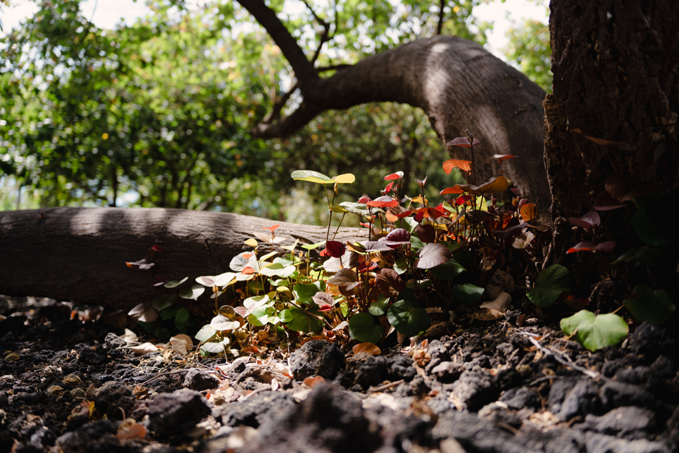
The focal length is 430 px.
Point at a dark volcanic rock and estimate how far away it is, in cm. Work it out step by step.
Position in the image: (255, 408)
Edges: (215, 418), (294, 400)
Size in pixels = √((294 − 215)² + (418 − 400)²) = 81 px
Real size ≈ 6.3 cm
Distance = focal length × real size ÷ size in pixels = 430 × 6.3 ÷ 81 = 33.4 cm
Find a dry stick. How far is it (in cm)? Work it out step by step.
Position in the image: (564, 359)
Edges: (520, 332), (598, 378)
Size in pixels = √((598 − 520)² + (378 − 332)²) = 91 px
Real size ≈ 7.4 cm
Distance = focal length × real size ÷ size in pixels = 430 × 7.4 ÷ 91 = 35.0 cm
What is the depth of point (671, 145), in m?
0.376
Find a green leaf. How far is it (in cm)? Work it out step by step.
Position in the image: (595, 329)
Edges: (561, 326), (627, 332)
Size in pixels = √((627 − 561)² + (332 − 326)²) = 66 px
Real size ≈ 5.4 cm
Distance = focal length × real size ÷ size in pixels = 430 × 5.4 ÷ 66 = 35.2 cm
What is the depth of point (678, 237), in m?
0.350
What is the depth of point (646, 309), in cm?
34.7
